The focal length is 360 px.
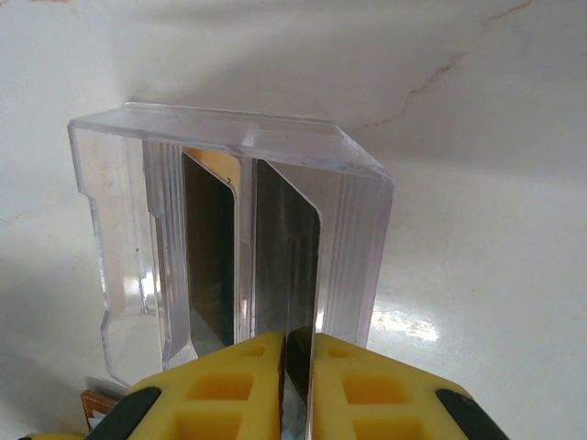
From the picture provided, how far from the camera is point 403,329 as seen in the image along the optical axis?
151mm

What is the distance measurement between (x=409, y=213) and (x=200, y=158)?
0.08 metres

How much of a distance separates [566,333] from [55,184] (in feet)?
0.77

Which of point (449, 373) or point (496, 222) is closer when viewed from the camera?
point (496, 222)

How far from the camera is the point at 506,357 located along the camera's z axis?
0.14 metres

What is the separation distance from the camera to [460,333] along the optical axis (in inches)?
5.66

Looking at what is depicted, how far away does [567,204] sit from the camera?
0.12 metres

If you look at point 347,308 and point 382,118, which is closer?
point 382,118

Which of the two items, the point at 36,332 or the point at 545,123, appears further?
the point at 36,332

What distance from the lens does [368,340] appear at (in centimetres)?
15.8

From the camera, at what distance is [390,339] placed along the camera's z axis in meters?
0.15

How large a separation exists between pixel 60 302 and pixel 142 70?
149 millimetres

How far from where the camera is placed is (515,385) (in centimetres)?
14.4

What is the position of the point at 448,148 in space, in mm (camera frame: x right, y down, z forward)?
(54, -24, 123)

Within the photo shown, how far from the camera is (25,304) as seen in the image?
8.77 inches

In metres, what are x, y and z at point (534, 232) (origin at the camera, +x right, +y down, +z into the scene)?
(0.084, 0.004, 0.123)

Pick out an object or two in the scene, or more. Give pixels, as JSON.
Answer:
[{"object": "black card", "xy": [289, 266]}, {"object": "clear box", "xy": [119, 229]}, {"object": "tan card", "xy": [217, 167]}]

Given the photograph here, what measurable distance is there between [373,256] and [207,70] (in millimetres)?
97
